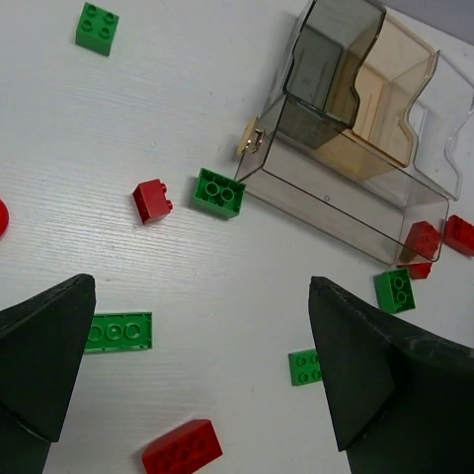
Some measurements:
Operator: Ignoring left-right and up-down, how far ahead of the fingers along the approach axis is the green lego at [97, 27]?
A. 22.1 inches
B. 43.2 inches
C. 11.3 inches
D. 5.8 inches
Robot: C
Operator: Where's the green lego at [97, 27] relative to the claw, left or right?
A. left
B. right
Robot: A
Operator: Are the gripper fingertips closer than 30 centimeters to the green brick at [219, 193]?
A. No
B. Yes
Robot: B
